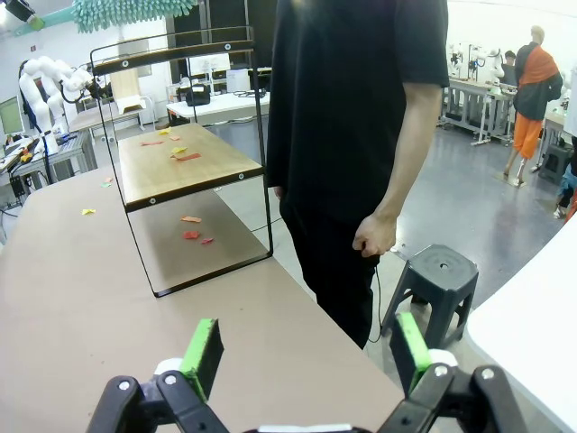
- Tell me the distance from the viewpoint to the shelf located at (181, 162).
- 508 millimetres
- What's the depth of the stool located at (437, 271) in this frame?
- 1108 millimetres
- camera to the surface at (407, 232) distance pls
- 2074 millimetres
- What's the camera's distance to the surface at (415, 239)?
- 2006 millimetres
